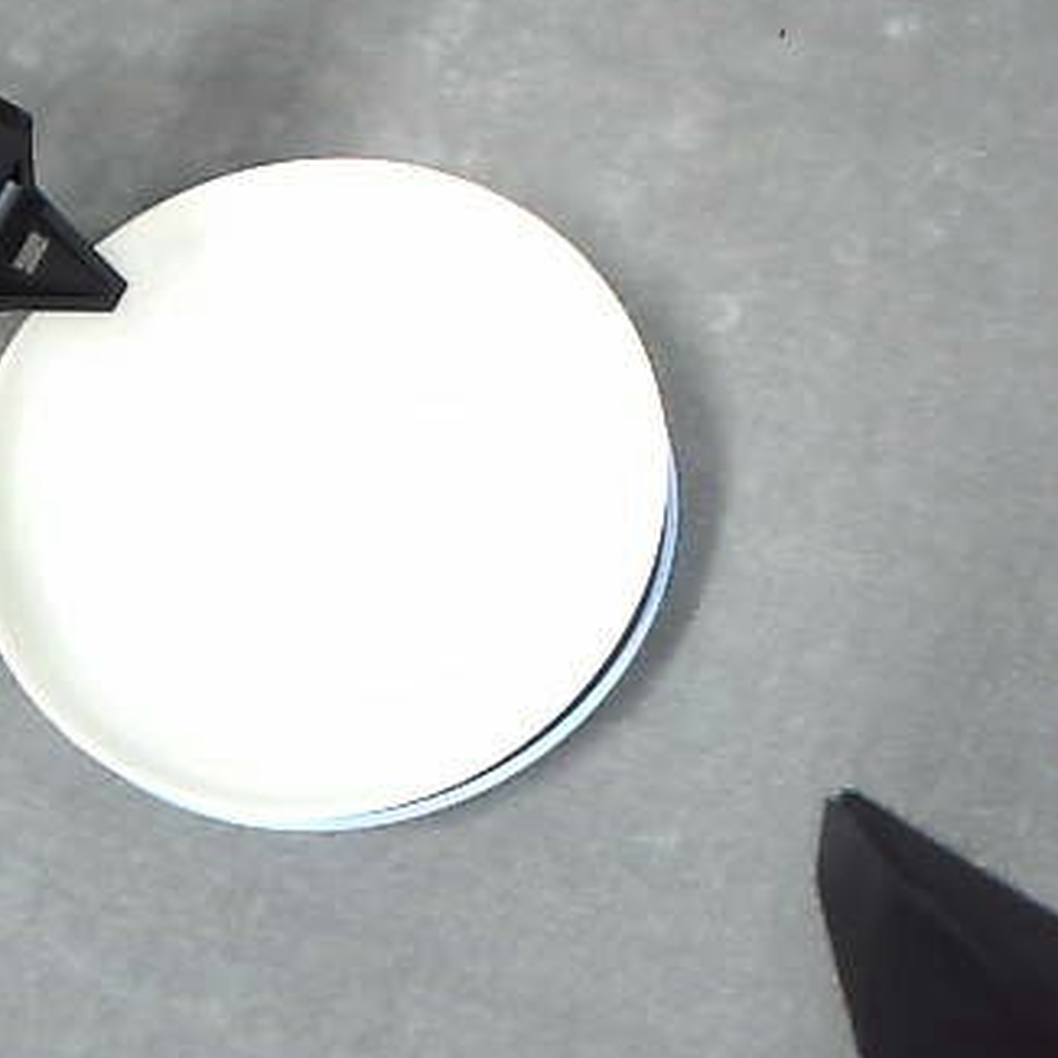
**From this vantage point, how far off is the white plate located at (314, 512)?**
It's roughly 45.1 cm from the lens.

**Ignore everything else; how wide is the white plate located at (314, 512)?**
I'd estimate 21.0 cm.

